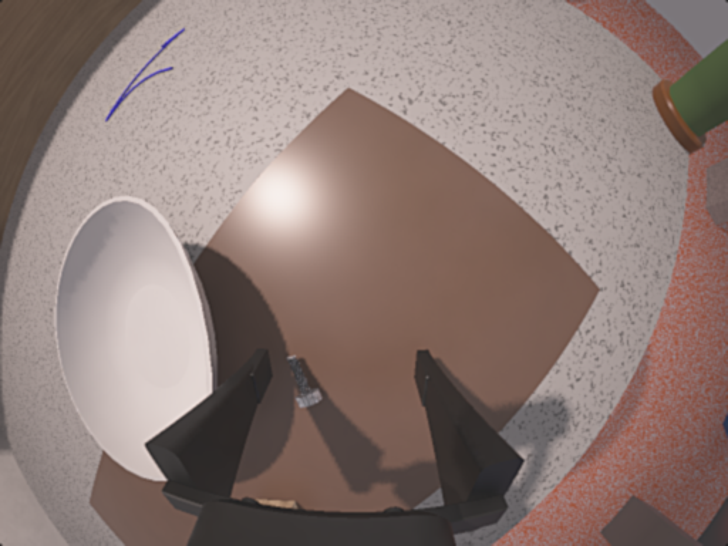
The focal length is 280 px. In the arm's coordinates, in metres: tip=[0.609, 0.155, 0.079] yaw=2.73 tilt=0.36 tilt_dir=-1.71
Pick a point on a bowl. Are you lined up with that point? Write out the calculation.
Bowl: pixel (132, 329)
Spot straight below the gripper: (347, 357)
Gap right in the picture ~ -0.174 m
Gap up in the picture ~ 0.007 m
Picture right, in the arm's axes = (cos(yaw), sin(yaw)) = (cos(2.73), sin(2.73)) = (-0.916, 0.400)
Picture up, in the arm's axes = (-sin(yaw), cos(yaw)) = (-0.400, -0.916)
Move = gap right * picture right + gap up * picture up = -0.174 * (-0.916, 0.400) + 0.007 * (-0.400, -0.916) = (0.157, -0.076) m
New position = tip + move = (0.609, 0.155) + (0.157, -0.076) = (0.766, 0.079) m
Length of the move = sqrt(0.157**2 + (-0.076)**2) = 0.174 m
Lined up (within 0.02 m)? 0.174 >= 0.02, so no
